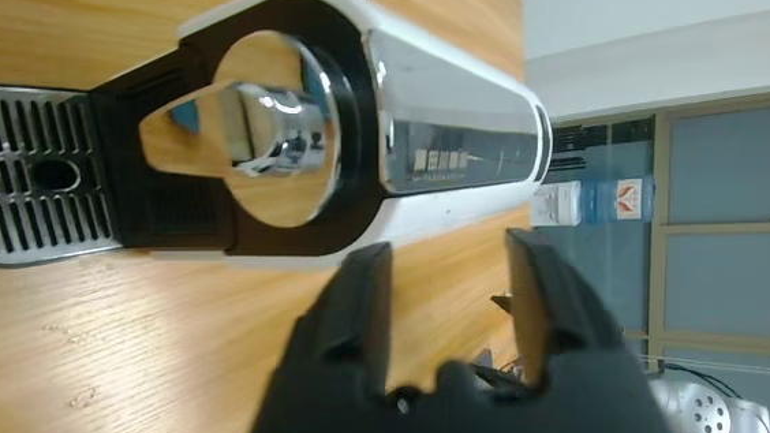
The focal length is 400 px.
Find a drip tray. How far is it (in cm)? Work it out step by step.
Location: (51, 202)
Edges: (55, 90), (55, 258)
Apparent size = 258 − 90 = 168 px
Real size ≈ 8.2 cm
Depth = focal length × real size / apparent size = 400 × 8.2 / 168 = 19.5 cm
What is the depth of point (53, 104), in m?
0.193
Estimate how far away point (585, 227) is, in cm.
197.8
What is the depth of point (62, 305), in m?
0.220
